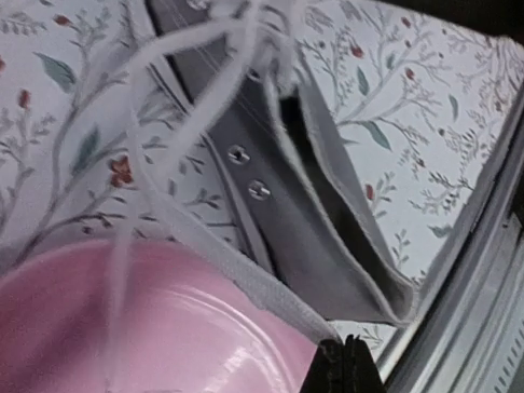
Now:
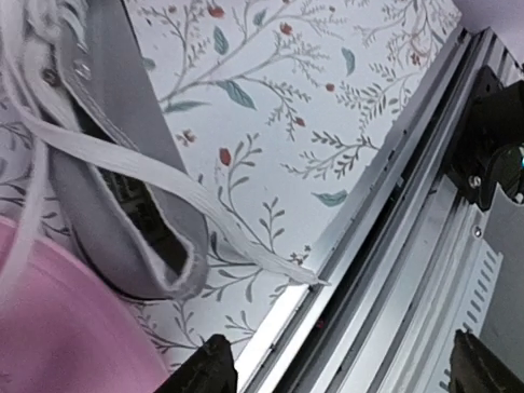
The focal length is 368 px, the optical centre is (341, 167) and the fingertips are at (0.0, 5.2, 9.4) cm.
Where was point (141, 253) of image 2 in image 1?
[371, 291]
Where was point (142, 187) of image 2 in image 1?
[361, 235]
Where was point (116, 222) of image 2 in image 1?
[347, 266]
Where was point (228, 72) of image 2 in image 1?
[369, 113]
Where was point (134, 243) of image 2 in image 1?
[363, 283]
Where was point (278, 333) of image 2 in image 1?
[384, 346]
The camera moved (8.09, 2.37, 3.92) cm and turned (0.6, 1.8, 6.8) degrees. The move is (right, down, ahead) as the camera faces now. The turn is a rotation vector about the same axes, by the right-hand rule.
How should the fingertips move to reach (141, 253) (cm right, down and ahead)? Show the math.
Match in image 1: (371, 291)
Lens distortion: too large to triangulate
Depth by eye ≈ 11.0 cm
Right of the camera ≈ -6.8 cm
Down from the camera ≈ 2.9 cm
From the fingertips = (right, down, depth) - fingertips = (-6.8, 2.9, 11.0) - (0.0, 5.2, 9.4) = (-6.8, -2.3, 1.6) cm
Between the fingers? no
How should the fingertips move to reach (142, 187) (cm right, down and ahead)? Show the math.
Match in image 1: (361, 235)
Lens distortion: too large to triangulate
Depth by eye ≈ 12.1 cm
Right of the camera ≈ -7.2 cm
Down from the camera ≈ 0.7 cm
From the fingertips = (right, down, depth) - fingertips = (-7.2, 0.7, 12.1) - (0.0, 5.2, 9.4) = (-7.2, -4.5, 2.7) cm
Between the fingers? no
